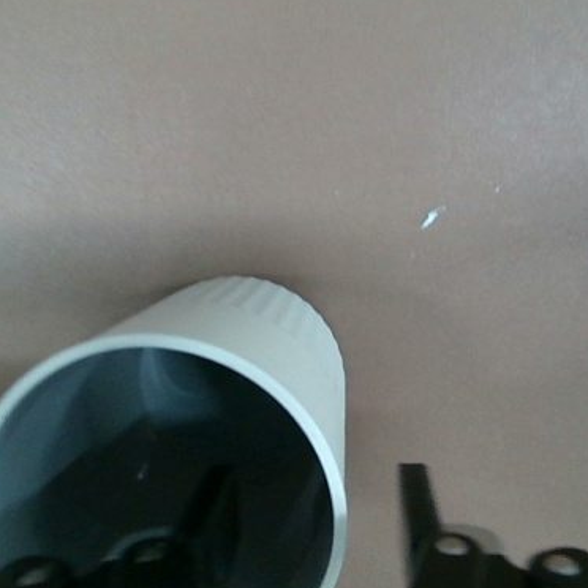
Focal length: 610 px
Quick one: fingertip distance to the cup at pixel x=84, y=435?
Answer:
Something like 2.7 inches.
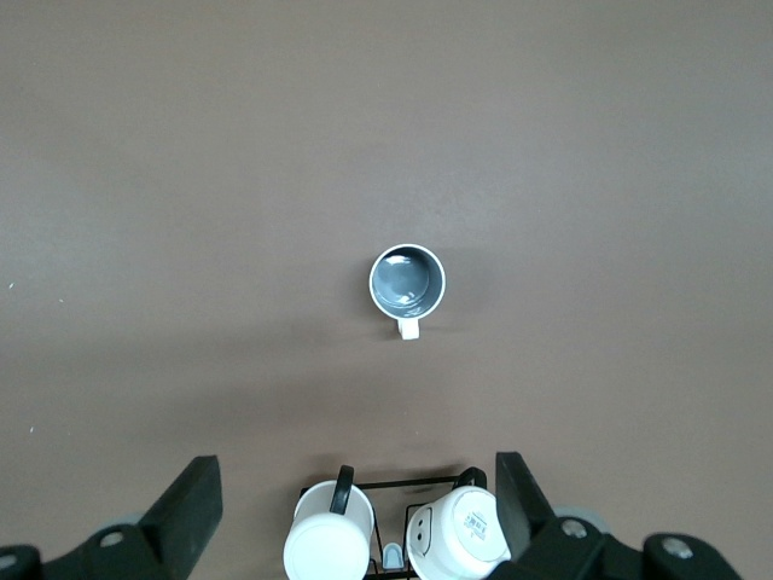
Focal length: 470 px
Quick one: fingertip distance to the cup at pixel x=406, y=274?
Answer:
Something like 17.2 inches.
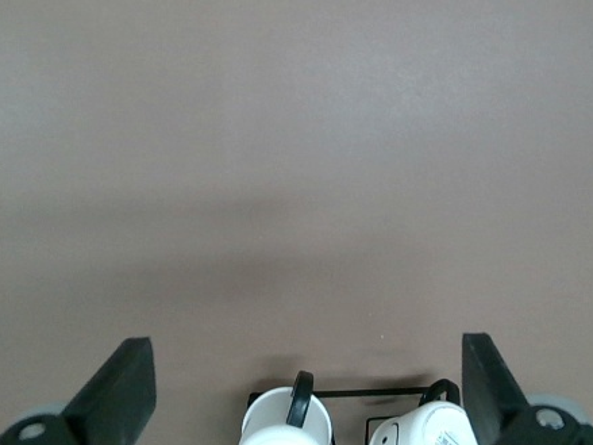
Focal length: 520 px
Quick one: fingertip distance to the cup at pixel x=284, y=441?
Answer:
Something like 13.9 inches.
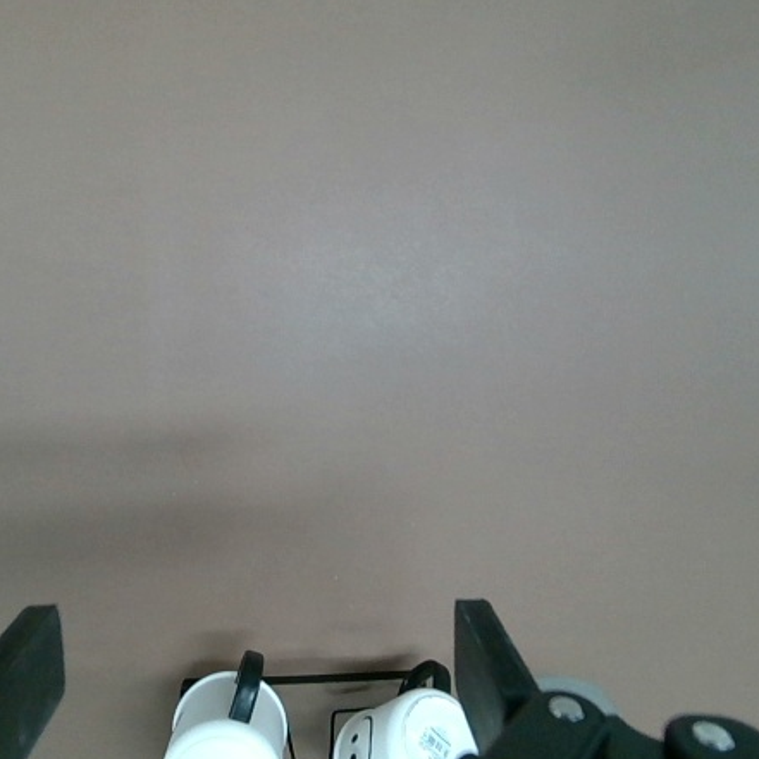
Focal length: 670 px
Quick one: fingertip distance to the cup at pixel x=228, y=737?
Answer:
Something like 13.9 inches.
